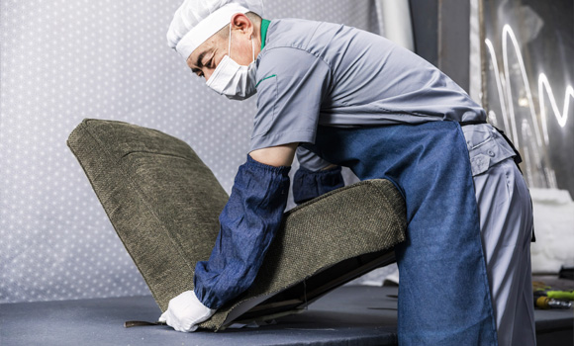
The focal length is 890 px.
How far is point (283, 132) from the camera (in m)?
1.920
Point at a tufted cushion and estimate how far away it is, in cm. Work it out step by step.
Location: (195, 203)
Opposite edges: (73, 152), (388, 262)
Apparent span = √((388 − 73)² + (262 − 152)²) = 334 px
Real span ≈ 81.0 cm
Depth = focal length × real span ÷ apparent span = 890 × 81.0 ÷ 334 = 215.8 cm
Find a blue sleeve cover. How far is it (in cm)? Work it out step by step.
Location: (243, 232)
Opposite edges: (210, 307), (273, 167)
Apparent span = √((273 − 210)² + (307 − 167)²) = 154 px
Real span ≈ 34.0 cm
Depth = focal length × real span ÷ apparent span = 890 × 34.0 ÷ 154 = 196.5 cm
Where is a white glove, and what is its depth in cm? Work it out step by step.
Location: (185, 312)
Opposite edges: (159, 317), (214, 309)
Apparent span = √((214 − 159)² + (317 − 309)²) = 56 px
Real span ≈ 12.6 cm
Depth = focal length × real span ÷ apparent span = 890 × 12.6 ÷ 56 = 200.2 cm
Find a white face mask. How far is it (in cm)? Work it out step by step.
Location: (234, 76)
Opposite edges: (230, 24), (232, 99)
Apparent span = √((232 − 230)² + (99 − 24)²) = 75 px
Real span ≈ 18.0 cm
Depth = focal length × real span ÷ apparent span = 890 × 18.0 ÷ 75 = 213.6 cm
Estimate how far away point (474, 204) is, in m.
1.903
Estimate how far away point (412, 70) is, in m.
2.008
